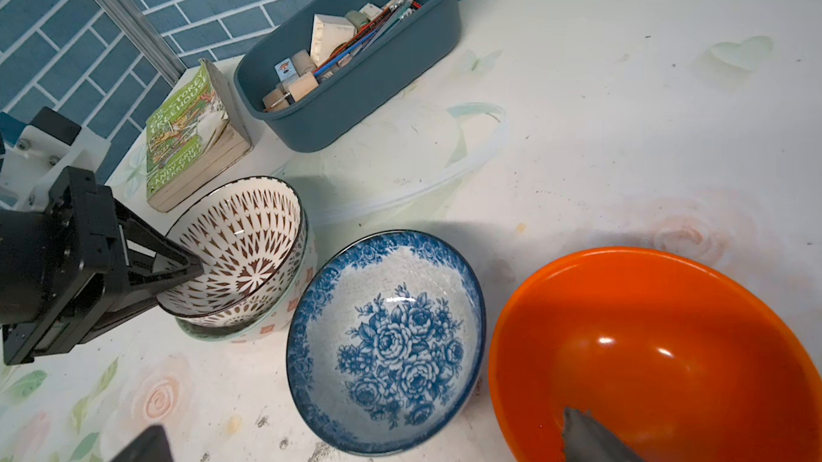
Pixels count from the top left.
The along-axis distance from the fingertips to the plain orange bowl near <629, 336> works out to 3.7 in.
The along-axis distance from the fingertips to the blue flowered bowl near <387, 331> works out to 5.7 in.
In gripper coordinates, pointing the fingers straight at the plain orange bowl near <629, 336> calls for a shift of 5.3 in right and 2.3 in down.
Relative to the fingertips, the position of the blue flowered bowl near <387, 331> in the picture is higher.
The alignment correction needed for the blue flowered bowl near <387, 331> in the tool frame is 0.7 in right and 4.1 in down.
